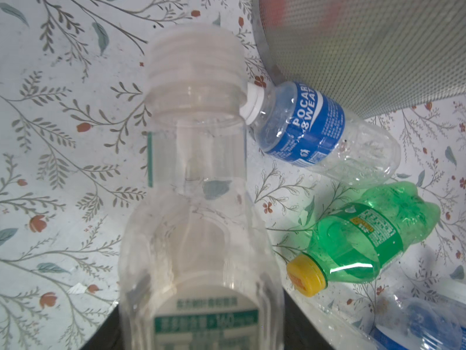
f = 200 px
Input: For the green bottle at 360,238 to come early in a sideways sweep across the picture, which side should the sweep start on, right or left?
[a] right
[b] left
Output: [a]
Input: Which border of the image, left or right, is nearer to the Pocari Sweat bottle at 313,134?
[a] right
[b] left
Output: [a]
